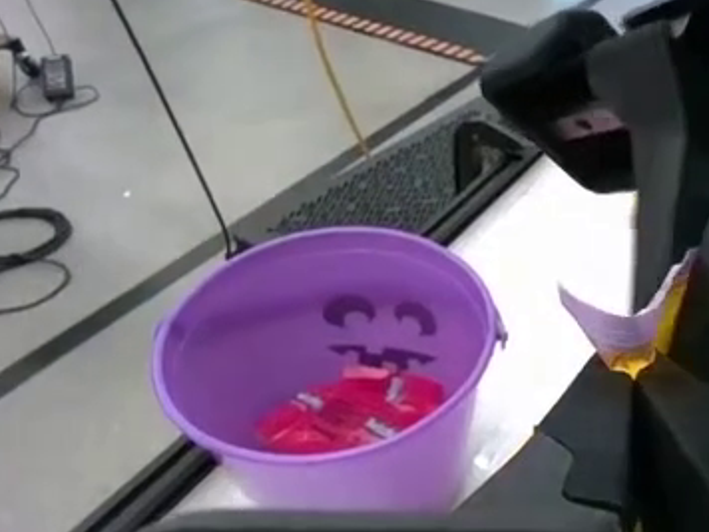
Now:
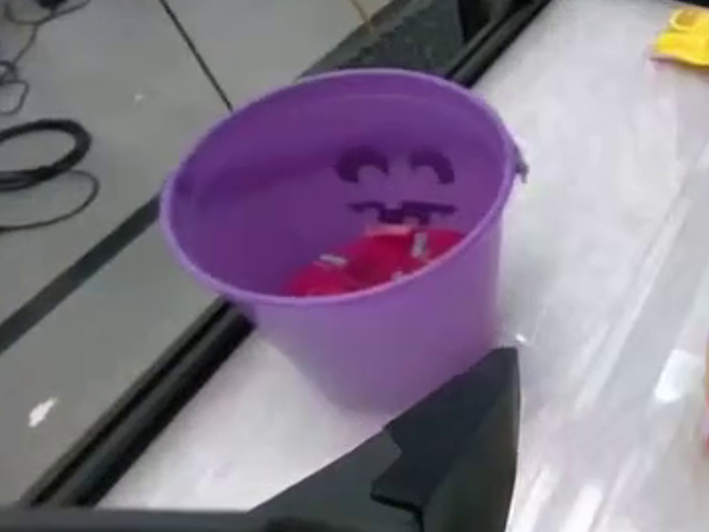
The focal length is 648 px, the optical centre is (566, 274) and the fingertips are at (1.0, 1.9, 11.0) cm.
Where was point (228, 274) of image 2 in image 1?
[204, 418]
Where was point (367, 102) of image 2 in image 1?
[360, 256]
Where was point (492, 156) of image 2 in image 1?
[475, 320]
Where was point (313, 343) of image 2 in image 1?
[285, 495]
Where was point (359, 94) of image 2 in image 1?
[353, 249]
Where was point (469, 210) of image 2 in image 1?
[447, 361]
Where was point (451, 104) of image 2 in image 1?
[439, 267]
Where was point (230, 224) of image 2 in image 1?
[214, 365]
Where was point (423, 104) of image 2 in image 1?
[413, 262]
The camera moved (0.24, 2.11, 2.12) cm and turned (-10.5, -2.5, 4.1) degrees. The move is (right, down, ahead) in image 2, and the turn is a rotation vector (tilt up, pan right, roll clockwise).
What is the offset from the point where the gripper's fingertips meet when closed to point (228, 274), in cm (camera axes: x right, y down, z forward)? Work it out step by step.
In image 1: (204, 418)
Lens distortion: small
Without the rotation = (204, 418) rotated by (10.5, 2.5, -4.1) degrees = (256, 318)
Parallax in y = 318 - 274 = 44 px
Pixels from centre = 318 - 274 = 44 px
Depth = (focal length × move down - pixels from centre × move ahead) / parallax = (648 × 2.11 - 44 × 2.12) / 44 = (1367.28 - 93.28) / 44 = 1274 / 44 = 29.0 cm
Right of the camera ≈ -15.3 cm
Down from the camera ≈ 0.0 cm
From the fingertips = (right, down, depth) - fingertips = (-15.3, 0.0, 29.0) - (1.0, 1.9, 11.0) = (-16.3, -1.9, 18.0) cm
Would closing now pinch that exact spot? no
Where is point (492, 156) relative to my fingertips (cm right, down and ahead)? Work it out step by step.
In image 1: (475, 320)
Lens distortion: small
Without the rotation = (475, 320) rotated by (10.5, 2.5, -4.1) degrees = (503, 206)
Parallax in y = 206 - 156 = 50 px
Pixels from centre = 206 - 274 = -68 px
Depth = (focal length × move down - pixels from centre × move ahead) / parallax = (648 × 2.11 - (-68) × 2.12) / 50 = (1367.28 - (-144.16)) / 50 = 1511.44 / 50 = 30.2 cm
Right of the camera = (x - centre x) × depth / focal length = (492 - 566) × 30.2 / 648 = -3.4 cm
Down from the camera = (y - centre y) × depth / focal length = (156 - 274) × 30.2 / 648 = -5.5 cm
From the fingertips = (right, down, depth) - fingertips = (-3.4, -5.5, 30.2) - (1.0, 1.9, 11.0) = (-4.4, -7.4, 19.2) cm
Would closing now pinch that exact spot? no
